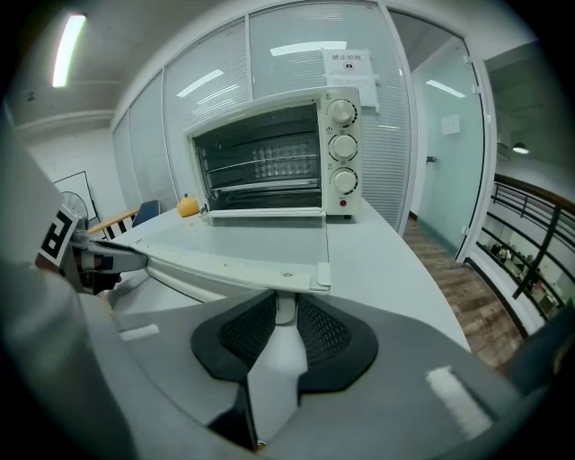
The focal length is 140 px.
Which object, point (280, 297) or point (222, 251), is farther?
point (222, 251)

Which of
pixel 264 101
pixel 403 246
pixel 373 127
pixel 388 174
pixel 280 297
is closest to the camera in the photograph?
pixel 280 297

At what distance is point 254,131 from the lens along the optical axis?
35.3cm

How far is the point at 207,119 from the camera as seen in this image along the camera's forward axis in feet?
0.770

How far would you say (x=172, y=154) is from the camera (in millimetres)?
1043

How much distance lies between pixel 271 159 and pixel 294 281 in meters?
0.470

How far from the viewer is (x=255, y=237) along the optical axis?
0.850ft

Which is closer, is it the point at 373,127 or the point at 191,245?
the point at 191,245

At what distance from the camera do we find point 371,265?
0.159 metres

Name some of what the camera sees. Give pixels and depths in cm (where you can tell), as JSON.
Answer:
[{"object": "handle", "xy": [187, 284]}, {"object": "oven", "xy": [270, 157], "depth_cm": 46.7}]

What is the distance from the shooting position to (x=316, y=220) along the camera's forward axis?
0.998ft

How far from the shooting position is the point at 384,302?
109 millimetres

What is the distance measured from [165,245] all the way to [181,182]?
1324 mm

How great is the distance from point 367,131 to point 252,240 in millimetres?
953

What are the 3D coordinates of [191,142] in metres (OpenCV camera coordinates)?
(-0.252, -0.216, 0.275)

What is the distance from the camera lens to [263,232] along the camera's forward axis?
277mm

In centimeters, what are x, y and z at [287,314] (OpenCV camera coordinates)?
(0.0, 7.7, 10.5)

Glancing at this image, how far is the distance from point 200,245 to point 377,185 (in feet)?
3.406
